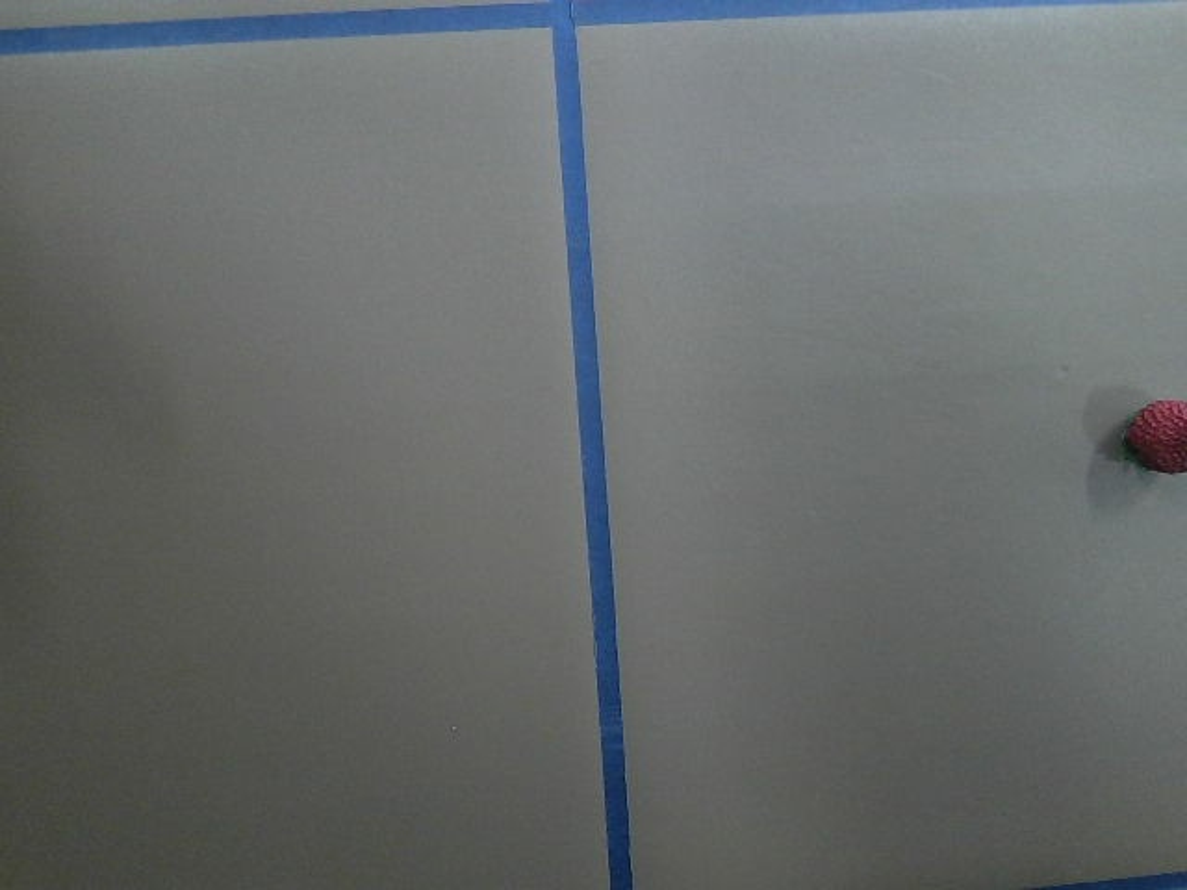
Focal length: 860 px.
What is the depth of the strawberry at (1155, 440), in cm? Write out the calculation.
Physical span ≈ 2.8 cm
Opposite edges: (1155, 403), (1155, 470)
Span in pixels = 470 − 403 = 67 px
Depth = focal length × physical span ÷ span in pixels = 860 × 2.8 ÷ 67 = 35.9 cm
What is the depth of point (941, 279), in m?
0.362
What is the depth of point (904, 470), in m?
0.367
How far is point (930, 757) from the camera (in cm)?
37.6
